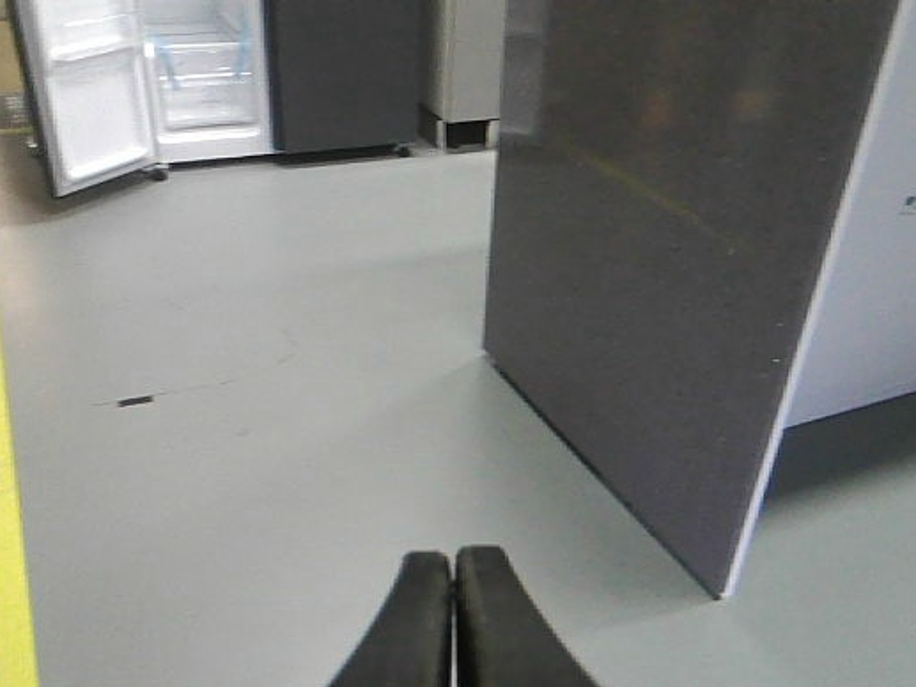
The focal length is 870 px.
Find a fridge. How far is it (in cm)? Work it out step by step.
Position in the image: (208, 71)
Endpoints: (27, 98), (417, 98)
Size in the image = 417 - 27 = 390 px
Real size ~ 117.6 cm
Depth = focal length * real size / size in the image = 870 * 117.6 / 390 = 262.3 cm
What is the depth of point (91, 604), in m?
1.264
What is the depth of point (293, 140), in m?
2.787
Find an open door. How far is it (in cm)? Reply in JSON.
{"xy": [84, 96], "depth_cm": 233.9}
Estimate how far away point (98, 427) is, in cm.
161.8
